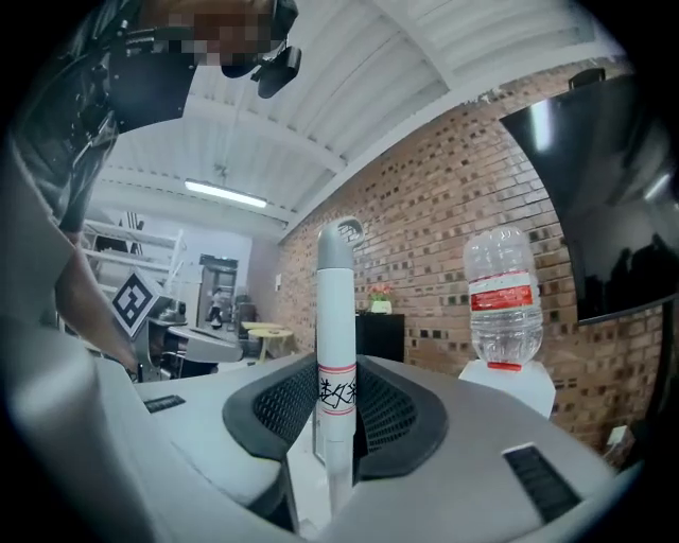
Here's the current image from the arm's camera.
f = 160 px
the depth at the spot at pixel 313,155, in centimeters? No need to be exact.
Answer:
171
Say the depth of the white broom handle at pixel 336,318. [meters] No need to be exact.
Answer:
0.08
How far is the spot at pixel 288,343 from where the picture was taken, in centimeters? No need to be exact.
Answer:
230
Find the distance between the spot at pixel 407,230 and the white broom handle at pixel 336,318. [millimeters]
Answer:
1119
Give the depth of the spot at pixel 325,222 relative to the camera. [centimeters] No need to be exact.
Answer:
200
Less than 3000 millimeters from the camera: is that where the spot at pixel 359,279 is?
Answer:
Yes.
